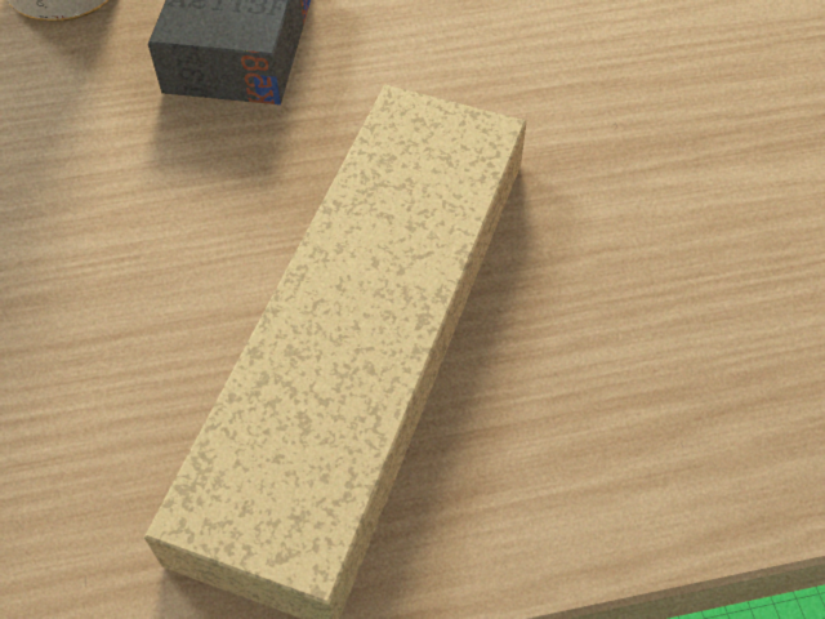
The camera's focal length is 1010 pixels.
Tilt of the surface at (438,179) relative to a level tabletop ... 0 deg
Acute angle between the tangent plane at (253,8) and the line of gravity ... 90 deg
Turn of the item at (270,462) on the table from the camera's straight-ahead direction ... 20 deg
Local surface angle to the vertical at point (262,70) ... 0 deg
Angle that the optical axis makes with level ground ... 56 deg
